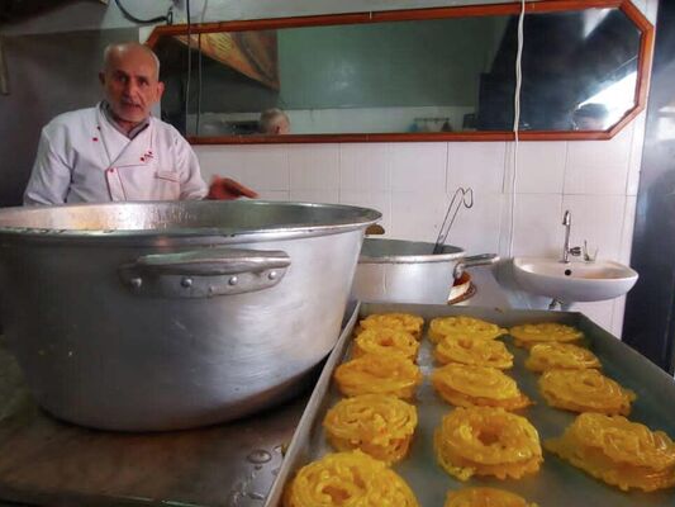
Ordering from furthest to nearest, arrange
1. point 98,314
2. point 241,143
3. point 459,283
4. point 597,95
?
point 241,143 → point 597,95 → point 459,283 → point 98,314

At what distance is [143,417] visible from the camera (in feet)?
1.51

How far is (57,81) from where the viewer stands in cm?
229

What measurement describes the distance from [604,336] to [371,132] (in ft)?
4.83

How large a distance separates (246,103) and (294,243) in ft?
6.07

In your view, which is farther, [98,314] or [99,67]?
[99,67]

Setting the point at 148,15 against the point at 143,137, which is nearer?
the point at 143,137

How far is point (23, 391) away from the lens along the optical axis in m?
0.57

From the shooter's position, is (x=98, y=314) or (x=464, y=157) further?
(x=464, y=157)

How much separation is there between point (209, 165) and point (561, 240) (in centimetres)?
174

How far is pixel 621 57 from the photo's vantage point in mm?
1748

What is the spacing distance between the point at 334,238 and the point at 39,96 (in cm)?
260

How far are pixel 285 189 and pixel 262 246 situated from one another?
175cm

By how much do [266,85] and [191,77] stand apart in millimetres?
406

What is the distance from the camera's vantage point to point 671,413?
0.52 metres

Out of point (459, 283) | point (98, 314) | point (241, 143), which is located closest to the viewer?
point (98, 314)

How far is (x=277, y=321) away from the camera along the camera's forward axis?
18.6 inches

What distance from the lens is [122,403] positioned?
1.47 ft

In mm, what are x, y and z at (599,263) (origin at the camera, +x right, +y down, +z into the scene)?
(1144, 42, 1837)

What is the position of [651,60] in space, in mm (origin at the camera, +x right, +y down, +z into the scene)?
(1300, -799, 1743)

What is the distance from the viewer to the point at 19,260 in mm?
391

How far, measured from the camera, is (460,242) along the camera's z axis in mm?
1997

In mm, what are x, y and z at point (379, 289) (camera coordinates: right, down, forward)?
(99, 86, 1002)
